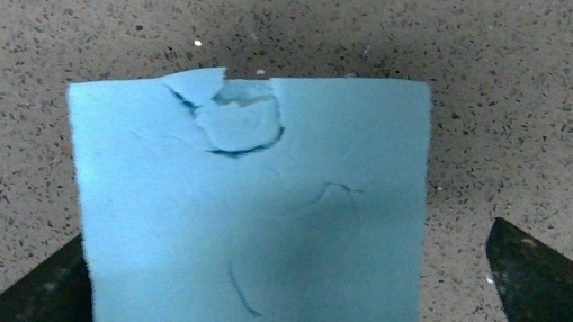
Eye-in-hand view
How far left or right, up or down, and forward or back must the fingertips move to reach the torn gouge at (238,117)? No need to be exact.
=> 1 cm left, 3 cm up and 1 cm back to reach the torn gouge at (238,117).
